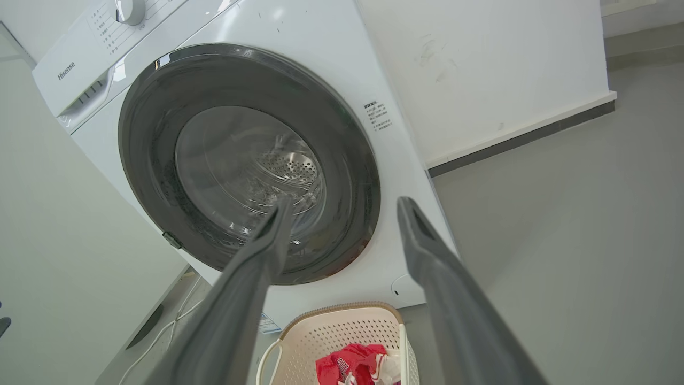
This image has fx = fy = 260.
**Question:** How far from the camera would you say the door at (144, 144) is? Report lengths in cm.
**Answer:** About 47.0 cm.

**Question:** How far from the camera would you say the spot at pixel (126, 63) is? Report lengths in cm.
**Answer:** About 42.5 cm.

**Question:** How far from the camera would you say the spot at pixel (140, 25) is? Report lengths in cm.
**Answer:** About 39.5 cm.

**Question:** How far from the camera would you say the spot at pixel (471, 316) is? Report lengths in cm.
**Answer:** About 6.3 cm.

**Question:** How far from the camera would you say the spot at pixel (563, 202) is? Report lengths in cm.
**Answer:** About 71.0 cm.

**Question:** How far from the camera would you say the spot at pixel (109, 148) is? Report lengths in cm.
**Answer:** About 51.3 cm.

